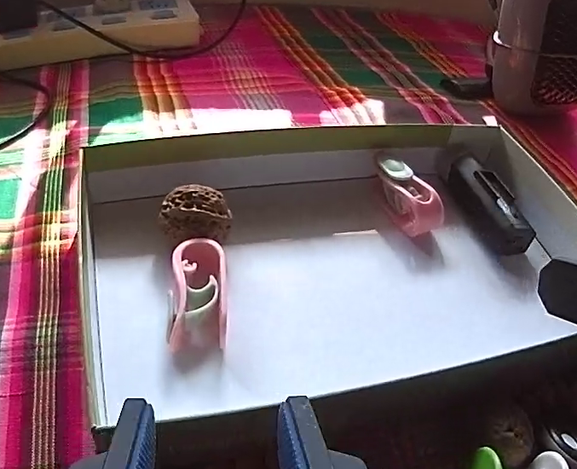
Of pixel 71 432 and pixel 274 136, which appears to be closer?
pixel 71 432

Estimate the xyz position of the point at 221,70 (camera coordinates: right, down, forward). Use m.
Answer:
(-0.049, -0.127, 0.388)

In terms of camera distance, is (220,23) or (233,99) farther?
(220,23)

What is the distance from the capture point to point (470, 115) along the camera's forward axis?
39.4cm

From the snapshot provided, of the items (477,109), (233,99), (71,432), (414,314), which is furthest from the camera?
(477,109)

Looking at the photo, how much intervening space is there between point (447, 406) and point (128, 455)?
0.443ft

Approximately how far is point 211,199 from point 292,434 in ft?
0.448

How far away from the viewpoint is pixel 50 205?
0.250 metres

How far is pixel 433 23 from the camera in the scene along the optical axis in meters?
0.572

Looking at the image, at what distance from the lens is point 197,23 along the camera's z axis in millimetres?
411

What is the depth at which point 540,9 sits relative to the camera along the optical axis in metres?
0.341

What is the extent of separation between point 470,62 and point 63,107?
38.4 cm

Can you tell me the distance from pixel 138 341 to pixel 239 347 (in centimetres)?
4.0

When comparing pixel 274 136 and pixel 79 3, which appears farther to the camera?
pixel 79 3

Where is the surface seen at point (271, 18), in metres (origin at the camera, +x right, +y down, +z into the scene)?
(-0.012, -0.220, 0.504)

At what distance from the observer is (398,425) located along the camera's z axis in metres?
0.185

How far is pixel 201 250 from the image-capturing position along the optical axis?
217mm

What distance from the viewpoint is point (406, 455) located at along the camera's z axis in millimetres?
177

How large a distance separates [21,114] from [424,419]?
0.312 m

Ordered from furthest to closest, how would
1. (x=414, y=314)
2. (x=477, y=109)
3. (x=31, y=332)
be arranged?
1. (x=477, y=109)
2. (x=414, y=314)
3. (x=31, y=332)

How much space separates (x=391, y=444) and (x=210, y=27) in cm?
40.7

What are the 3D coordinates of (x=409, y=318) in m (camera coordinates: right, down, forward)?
(0.054, 0.036, 0.226)

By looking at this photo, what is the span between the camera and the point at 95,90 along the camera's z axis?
1.154 feet
